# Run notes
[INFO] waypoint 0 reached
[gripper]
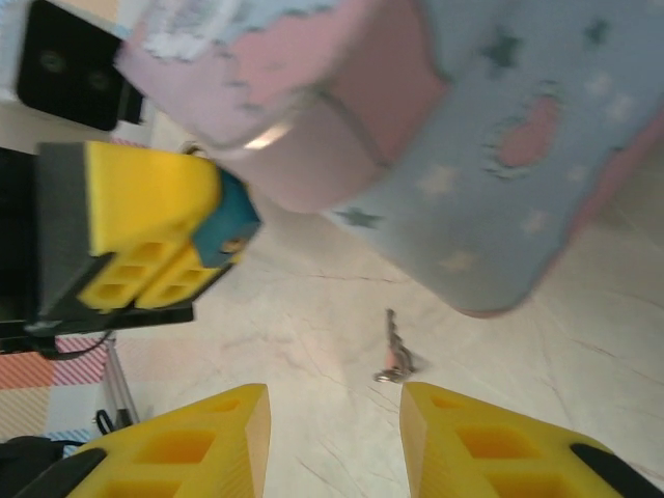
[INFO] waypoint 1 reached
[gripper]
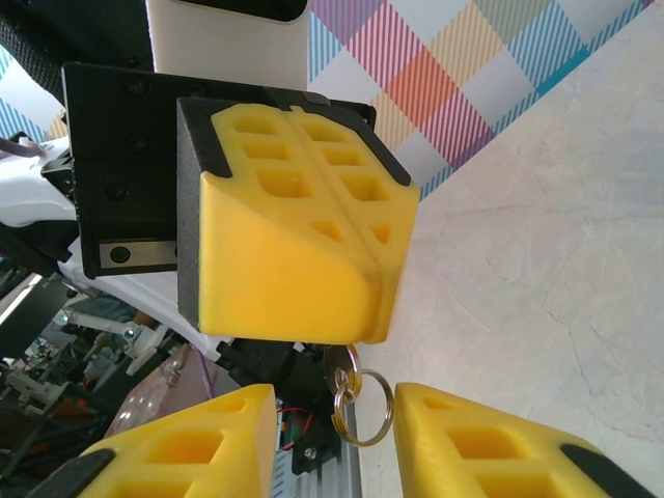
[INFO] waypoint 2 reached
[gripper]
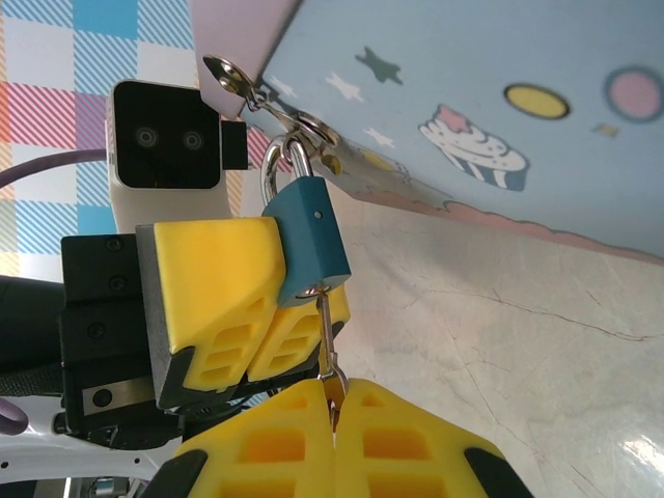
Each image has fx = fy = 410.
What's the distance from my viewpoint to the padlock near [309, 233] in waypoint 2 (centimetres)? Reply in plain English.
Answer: Roughly 9.5 centimetres.
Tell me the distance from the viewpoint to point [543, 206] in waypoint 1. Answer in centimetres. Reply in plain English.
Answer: 44.1 centimetres from the camera.
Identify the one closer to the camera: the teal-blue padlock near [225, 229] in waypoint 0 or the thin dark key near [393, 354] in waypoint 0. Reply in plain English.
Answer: The teal-blue padlock.
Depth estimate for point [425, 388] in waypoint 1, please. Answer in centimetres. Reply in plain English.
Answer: Depth: 8.5 centimetres.
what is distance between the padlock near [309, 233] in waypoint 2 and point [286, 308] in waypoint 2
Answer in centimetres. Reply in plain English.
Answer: ~2.3 centimetres
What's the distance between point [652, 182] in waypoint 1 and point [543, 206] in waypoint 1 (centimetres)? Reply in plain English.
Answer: Best guess: 10.0 centimetres.
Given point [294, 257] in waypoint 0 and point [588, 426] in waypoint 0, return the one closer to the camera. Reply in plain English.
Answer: Point [588, 426] in waypoint 0 is in front.
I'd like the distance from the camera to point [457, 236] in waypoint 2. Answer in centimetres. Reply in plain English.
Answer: About 20.7 centimetres.
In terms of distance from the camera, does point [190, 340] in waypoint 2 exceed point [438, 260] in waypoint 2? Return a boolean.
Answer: False
